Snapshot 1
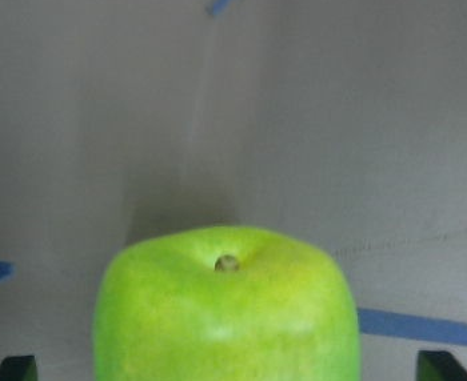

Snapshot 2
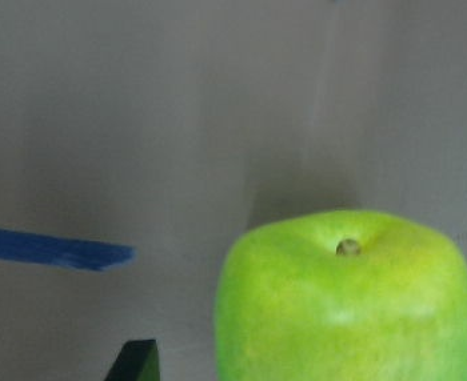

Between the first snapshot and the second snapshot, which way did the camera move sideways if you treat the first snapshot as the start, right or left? left
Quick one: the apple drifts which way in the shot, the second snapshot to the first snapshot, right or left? left
